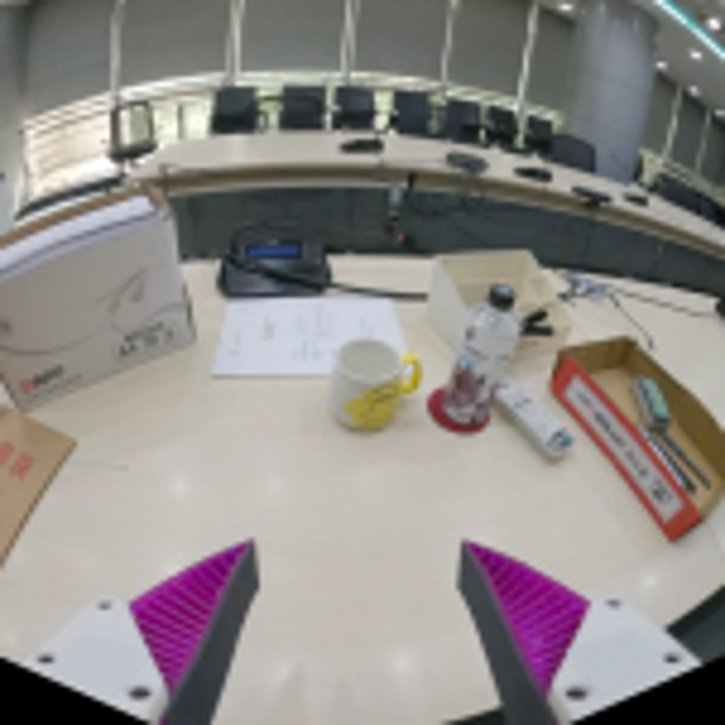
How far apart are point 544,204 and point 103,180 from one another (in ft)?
15.32

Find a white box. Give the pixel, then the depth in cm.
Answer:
(84, 300), 46.3 cm

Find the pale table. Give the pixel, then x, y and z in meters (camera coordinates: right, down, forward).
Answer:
(304, 530), at (-0.061, 0.175, 0.411)

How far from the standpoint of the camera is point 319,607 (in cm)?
34.7

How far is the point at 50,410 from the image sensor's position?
1.606ft

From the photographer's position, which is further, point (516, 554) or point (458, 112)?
point (458, 112)

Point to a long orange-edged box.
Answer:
(645, 429)

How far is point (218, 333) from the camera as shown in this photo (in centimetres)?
65.5

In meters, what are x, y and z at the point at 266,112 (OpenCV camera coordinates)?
(-1.101, -2.917, 4.146)

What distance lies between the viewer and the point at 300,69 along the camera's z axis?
159.39 inches

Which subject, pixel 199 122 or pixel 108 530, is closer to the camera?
pixel 108 530

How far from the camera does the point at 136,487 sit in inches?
16.63

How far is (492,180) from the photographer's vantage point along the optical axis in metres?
1.81

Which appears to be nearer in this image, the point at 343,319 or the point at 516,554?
the point at 516,554

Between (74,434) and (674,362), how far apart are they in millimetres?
1134

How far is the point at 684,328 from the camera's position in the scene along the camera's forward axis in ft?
2.92

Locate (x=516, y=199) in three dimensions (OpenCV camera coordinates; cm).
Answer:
(76.1, -82.6, 188.7)

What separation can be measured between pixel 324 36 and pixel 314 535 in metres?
5.36

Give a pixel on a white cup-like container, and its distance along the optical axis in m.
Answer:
(362,386), 0.476 m

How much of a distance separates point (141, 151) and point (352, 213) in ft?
8.44

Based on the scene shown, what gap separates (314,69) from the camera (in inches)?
161.73
